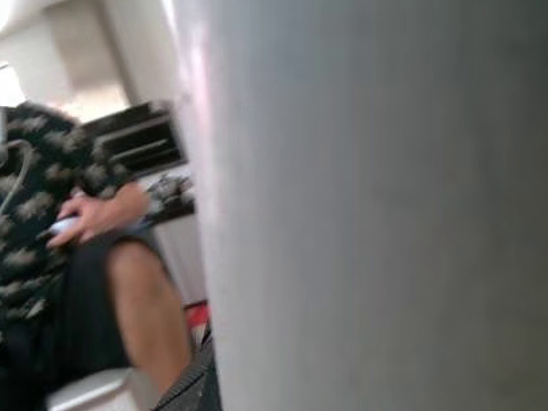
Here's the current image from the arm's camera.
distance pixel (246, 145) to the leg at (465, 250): 0.023 m
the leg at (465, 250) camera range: 0.048 m
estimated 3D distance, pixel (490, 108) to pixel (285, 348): 0.032 m
